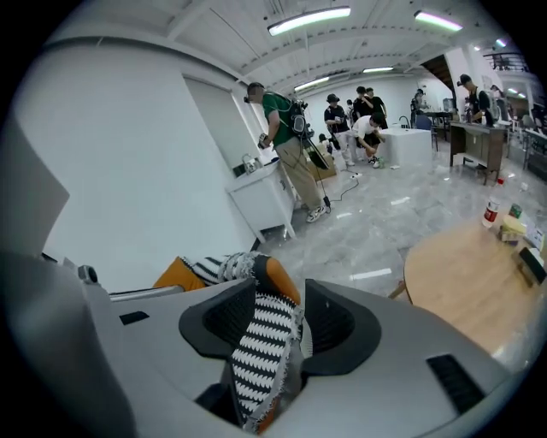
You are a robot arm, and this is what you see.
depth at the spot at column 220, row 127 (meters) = 1.63
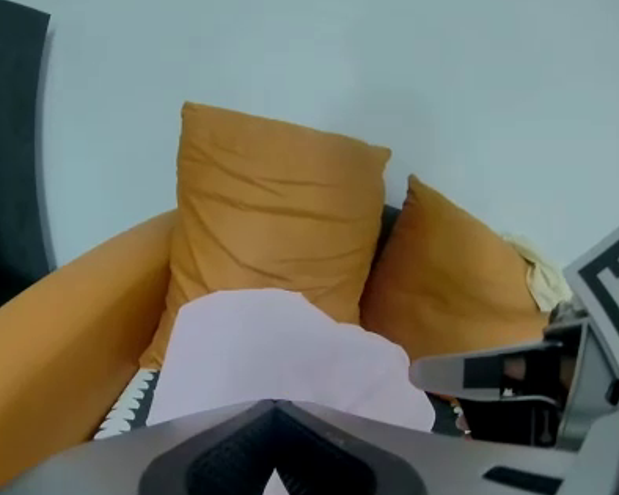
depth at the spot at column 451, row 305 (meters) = 0.39
